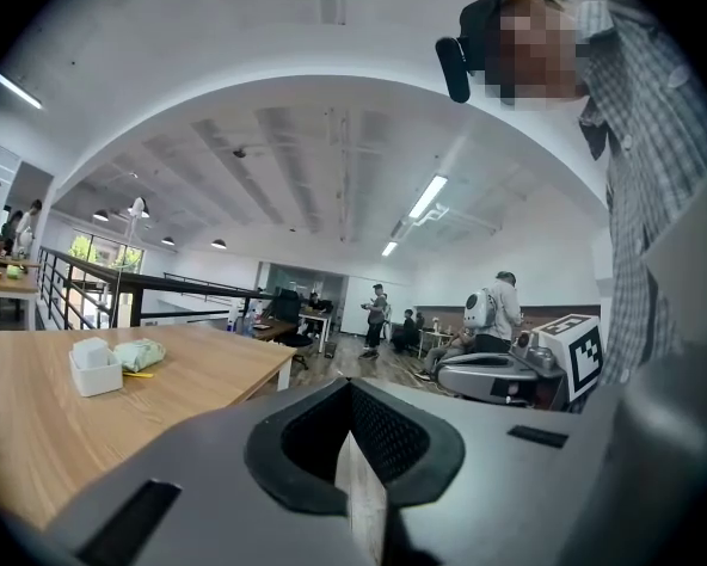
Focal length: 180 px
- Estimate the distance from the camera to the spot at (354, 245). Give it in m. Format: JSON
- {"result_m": 5.86}
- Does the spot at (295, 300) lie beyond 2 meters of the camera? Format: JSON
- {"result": true}
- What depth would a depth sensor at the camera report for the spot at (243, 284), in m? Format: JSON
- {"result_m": 5.31}
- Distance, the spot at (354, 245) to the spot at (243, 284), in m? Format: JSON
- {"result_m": 3.86}
